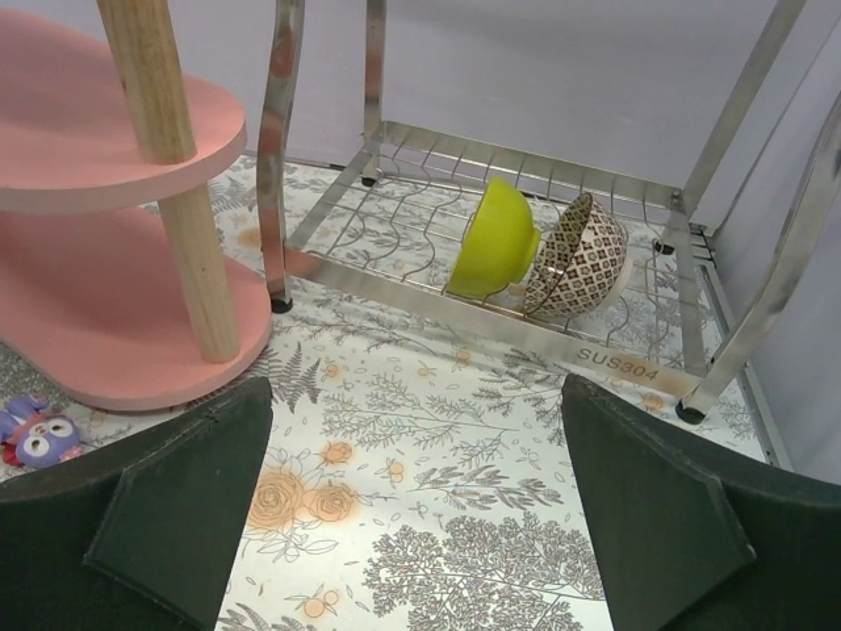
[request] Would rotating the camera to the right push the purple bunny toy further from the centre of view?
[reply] yes
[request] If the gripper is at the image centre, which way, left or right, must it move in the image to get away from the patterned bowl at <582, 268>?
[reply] left
